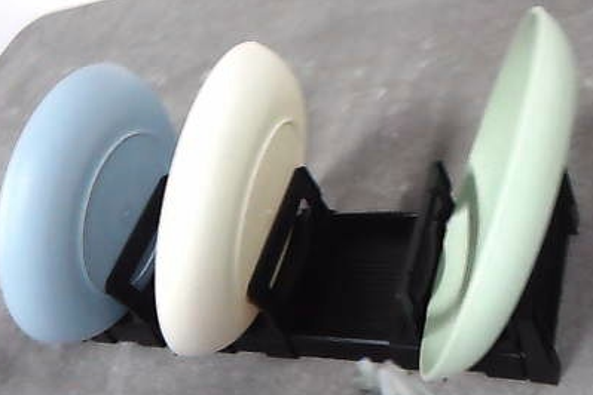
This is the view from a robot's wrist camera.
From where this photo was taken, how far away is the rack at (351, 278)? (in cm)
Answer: 48.4 cm
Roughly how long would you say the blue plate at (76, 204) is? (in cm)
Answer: 18.8 cm
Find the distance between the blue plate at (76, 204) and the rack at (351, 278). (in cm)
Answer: 18.7 cm
